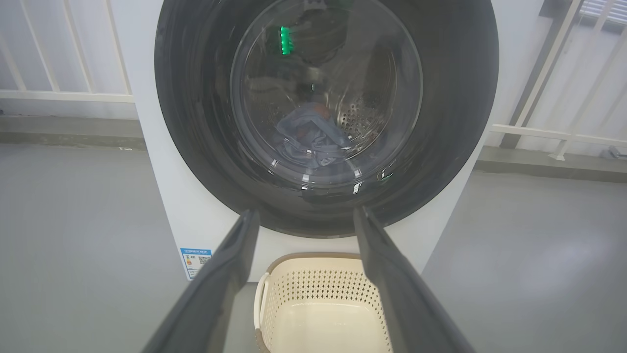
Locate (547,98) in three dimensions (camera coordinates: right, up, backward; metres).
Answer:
(1.399, 0.553, -1.388)

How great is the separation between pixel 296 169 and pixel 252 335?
0.379 m

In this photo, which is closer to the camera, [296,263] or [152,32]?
[152,32]

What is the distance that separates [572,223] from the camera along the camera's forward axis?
101.8cm

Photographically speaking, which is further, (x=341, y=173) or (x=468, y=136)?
(x=341, y=173)

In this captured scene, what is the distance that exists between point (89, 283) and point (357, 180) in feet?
2.374

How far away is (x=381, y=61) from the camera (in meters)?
0.377

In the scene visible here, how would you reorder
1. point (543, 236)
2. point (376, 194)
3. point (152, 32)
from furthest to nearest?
point (543, 236), point (376, 194), point (152, 32)

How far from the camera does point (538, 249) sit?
0.850 metres

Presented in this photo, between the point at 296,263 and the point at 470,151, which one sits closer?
the point at 470,151

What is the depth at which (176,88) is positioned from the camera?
322mm

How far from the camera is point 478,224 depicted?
955mm

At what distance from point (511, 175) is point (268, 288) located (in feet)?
5.138

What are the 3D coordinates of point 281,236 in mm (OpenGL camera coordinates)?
(-77, -105, -528)

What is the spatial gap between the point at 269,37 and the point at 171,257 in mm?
641

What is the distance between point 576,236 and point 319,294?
1114 millimetres

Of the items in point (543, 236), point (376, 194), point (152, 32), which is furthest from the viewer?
point (543, 236)

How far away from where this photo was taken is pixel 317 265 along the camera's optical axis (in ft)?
1.855

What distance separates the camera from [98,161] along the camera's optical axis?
107.9 centimetres

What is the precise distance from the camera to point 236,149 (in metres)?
0.405

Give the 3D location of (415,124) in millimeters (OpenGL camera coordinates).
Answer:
(164, 108, -393)

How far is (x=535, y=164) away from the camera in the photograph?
139.9cm

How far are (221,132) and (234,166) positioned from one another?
0.061 m
